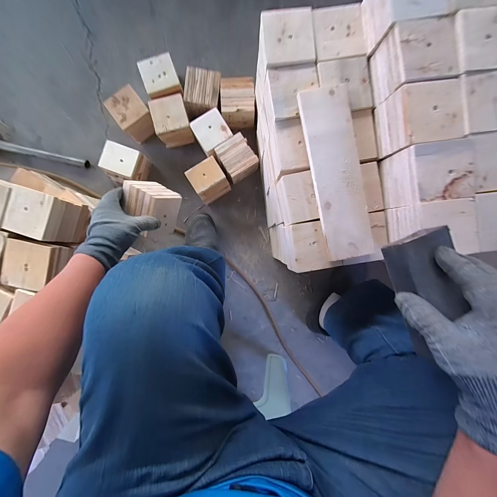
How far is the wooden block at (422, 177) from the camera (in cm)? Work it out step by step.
Endpoints: (381, 179), (474, 166)
Actual size ~ 16.1 cm
Size in pixels = sqrt((474 - 381)**2 + (179 - 166)**2) = 94 px
Focal length ~ 240 px
Distance = focal length * actual size / size in pixels = 240 * 16.1 / 94 = 41.1 cm
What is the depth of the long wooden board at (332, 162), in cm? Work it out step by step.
Endpoints: (321, 86), (353, 257)
Actual size ~ 31.6 cm
Size in pixels = sqrt((353 - 321)**2 + (257 - 86)**2) = 174 px
Distance = focal length * actual size / size in pixels = 240 * 31.6 / 174 = 43.6 cm
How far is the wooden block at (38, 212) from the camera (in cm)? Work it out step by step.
Endpoints: (0, 203), (85, 230)
Actual size ~ 19.1 cm
Size in pixels = sqrt((85 - 0)**2 + (230 - 203)**2) = 89 px
Distance = focal length * actual size / size in pixels = 240 * 19.1 / 89 = 51.5 cm
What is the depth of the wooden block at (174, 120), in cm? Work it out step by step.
Endpoints: (163, 96), (179, 146)
Actual size ~ 15.1 cm
Size in pixels = sqrt((179 - 163)**2 + (146 - 96)**2) = 52 px
Distance = focal length * actual size / size in pixels = 240 * 15.1 / 52 = 69.7 cm
